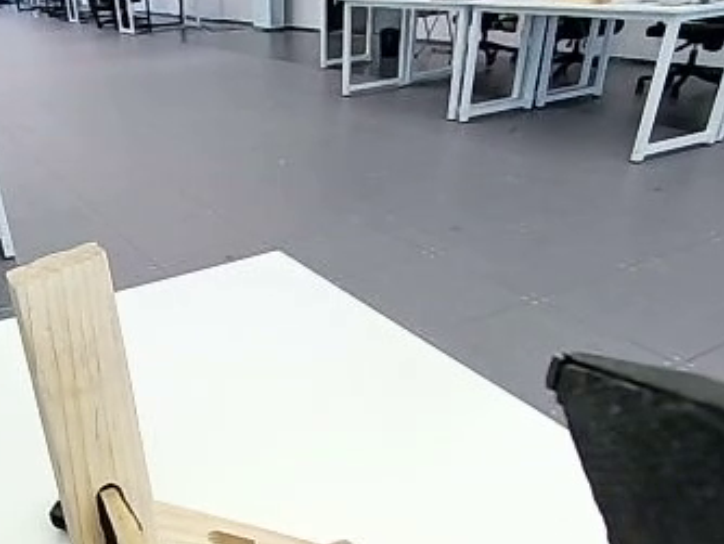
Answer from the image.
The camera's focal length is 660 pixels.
Q: Find the depth of the point at [150, 298]. (in inches) Just the number.
A: 27.3
Q: Answer this for the image: the point at [53, 425] closer to the camera than the point at [683, 462]? (yes/no)
A: no
Q: Depth reading at the point at [460, 373]? (in inches) Just the number.
A: 23.4
Q: I need the actual distance from the point at [673, 538] to the point at [683, 462], not the on-screen one. (in inches) Just the number.
A: 0.4
Q: Which sits further from the lens, the point at [113, 495] or the point at [412, 369]?
A: point at [412, 369]
